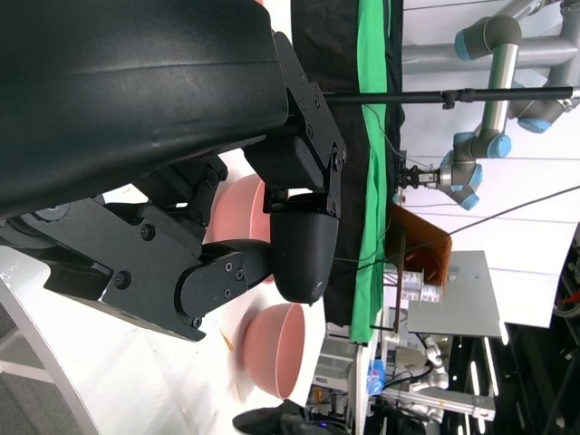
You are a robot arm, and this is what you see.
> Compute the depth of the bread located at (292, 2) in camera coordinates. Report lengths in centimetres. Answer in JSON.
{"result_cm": null}
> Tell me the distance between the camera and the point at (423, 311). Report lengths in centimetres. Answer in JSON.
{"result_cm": 148.9}
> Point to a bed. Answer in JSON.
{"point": null}
